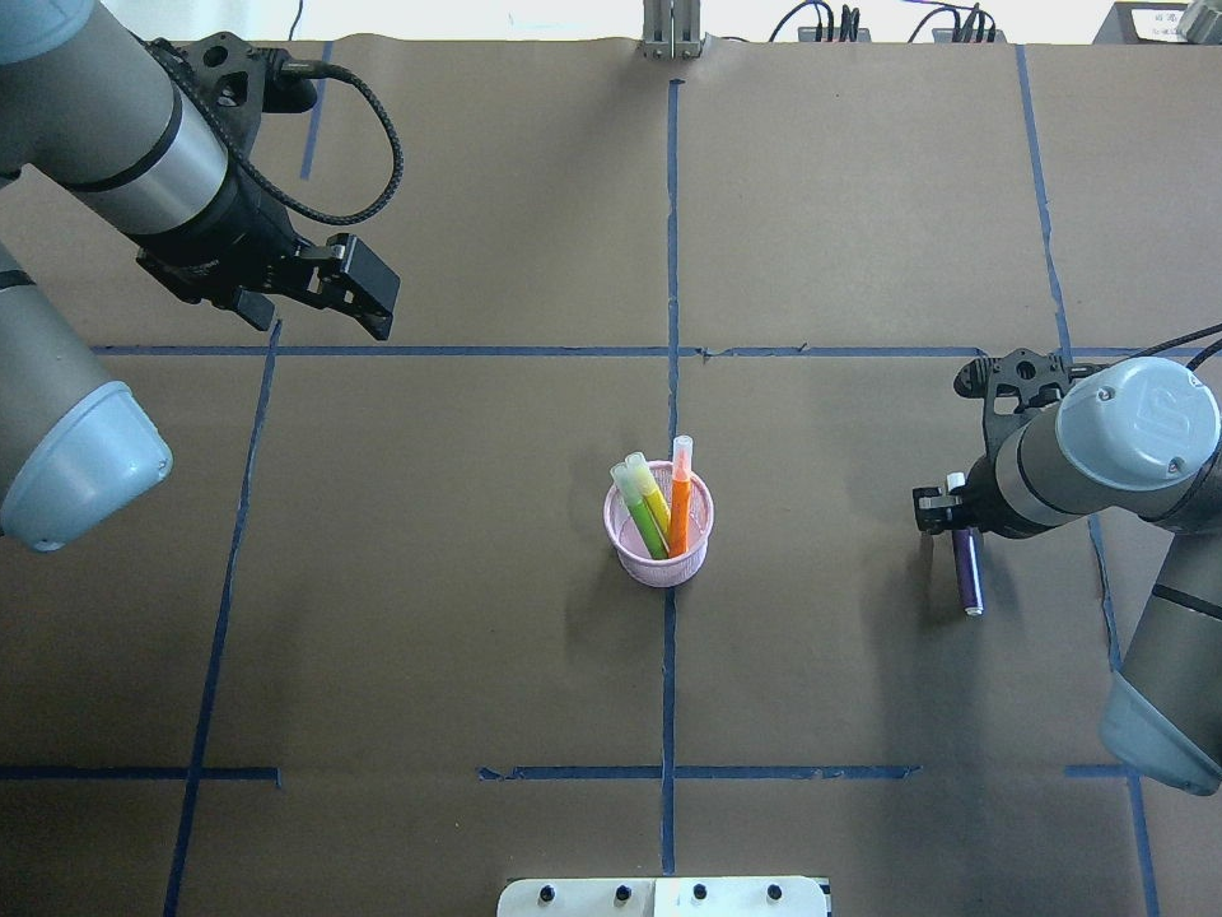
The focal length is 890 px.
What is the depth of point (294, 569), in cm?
81.7
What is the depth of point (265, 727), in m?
0.764
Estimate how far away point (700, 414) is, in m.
0.871
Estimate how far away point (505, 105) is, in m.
1.007
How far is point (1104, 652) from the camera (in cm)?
79.2
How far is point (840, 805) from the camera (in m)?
0.747
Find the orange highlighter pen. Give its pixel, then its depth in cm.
(680, 473), 74.0 cm
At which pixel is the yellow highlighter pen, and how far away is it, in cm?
(647, 480), 75.0 cm
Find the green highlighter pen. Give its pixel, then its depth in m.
(626, 484), 0.742 m
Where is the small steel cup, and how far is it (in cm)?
(1202, 21), 107.5 cm
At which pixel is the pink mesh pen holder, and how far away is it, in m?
(686, 571), 0.804 m
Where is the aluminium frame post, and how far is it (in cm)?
(671, 28), 99.2 cm
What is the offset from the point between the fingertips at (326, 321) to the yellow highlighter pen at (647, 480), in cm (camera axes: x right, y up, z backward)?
22.4, -11.7, -11.1
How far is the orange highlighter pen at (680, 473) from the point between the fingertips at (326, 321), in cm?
29.3
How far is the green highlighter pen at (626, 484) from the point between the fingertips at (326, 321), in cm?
26.1
